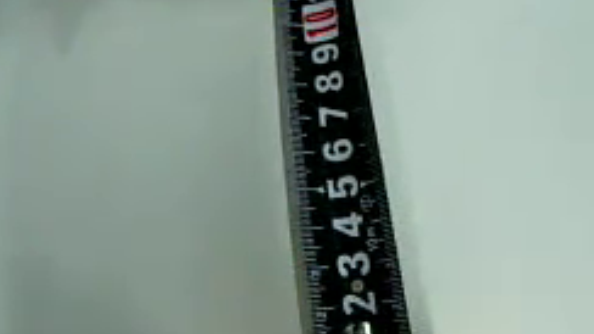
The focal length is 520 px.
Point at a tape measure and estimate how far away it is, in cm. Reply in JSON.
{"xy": [342, 213], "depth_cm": 11.9}
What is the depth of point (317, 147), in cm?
12.7
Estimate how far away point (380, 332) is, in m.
0.108
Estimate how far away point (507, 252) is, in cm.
13.4
